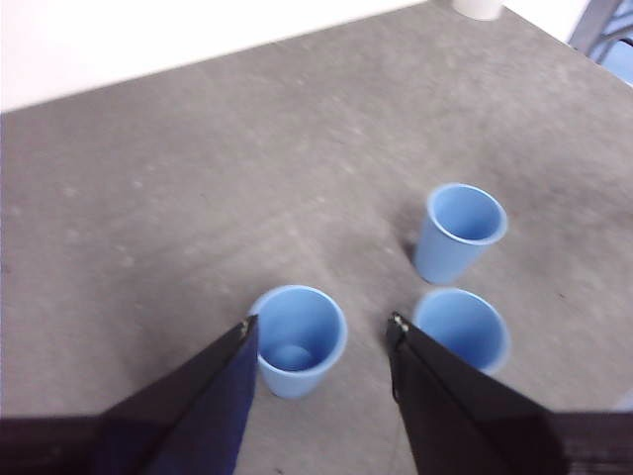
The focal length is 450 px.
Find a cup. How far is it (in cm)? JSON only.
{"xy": [465, 222], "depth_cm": 52.5}
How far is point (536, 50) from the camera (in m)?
0.914
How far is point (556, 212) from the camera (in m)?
0.650
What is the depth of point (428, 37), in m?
0.909
